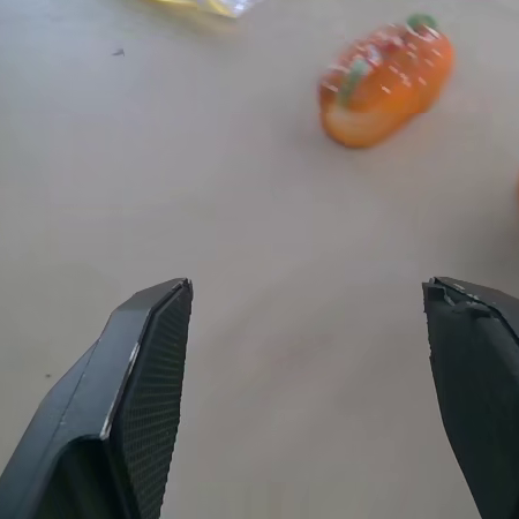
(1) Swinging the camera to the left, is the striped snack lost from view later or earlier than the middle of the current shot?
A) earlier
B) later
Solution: A
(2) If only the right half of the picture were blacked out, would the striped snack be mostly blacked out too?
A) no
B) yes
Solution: B
